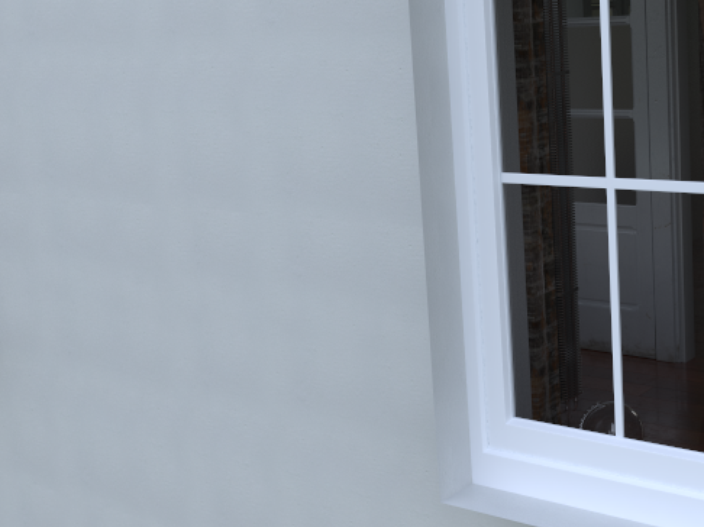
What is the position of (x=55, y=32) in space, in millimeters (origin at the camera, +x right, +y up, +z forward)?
(-896, 699, 3872)

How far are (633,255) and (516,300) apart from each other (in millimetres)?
1769

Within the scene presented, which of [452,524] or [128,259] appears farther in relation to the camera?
[128,259]

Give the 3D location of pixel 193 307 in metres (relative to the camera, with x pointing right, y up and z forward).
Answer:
(-0.46, -0.13, 3.73)

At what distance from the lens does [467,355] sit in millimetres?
2936

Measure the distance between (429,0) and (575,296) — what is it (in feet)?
7.13

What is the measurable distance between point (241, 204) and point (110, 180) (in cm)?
55

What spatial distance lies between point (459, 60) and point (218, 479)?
163cm

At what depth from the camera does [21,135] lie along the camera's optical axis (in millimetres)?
4093

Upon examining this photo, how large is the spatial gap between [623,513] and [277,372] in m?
1.15

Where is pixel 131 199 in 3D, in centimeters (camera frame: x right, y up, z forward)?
(-65, 19, 380)

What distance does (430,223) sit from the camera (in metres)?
2.80

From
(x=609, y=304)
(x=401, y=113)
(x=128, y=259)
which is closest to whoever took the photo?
(x=401, y=113)

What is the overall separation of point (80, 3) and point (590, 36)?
9.54 feet

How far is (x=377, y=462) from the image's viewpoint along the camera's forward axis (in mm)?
3379

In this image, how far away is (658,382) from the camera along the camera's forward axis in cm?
574

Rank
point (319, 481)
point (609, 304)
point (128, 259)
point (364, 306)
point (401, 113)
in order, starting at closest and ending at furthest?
point (401, 113), point (364, 306), point (319, 481), point (128, 259), point (609, 304)

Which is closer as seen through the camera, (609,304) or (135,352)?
(135,352)

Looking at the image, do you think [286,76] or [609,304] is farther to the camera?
[609,304]

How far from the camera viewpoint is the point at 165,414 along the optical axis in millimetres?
3910

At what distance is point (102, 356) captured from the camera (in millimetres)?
4056

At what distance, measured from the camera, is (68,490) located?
4326 millimetres

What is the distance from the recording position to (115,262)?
3.92m
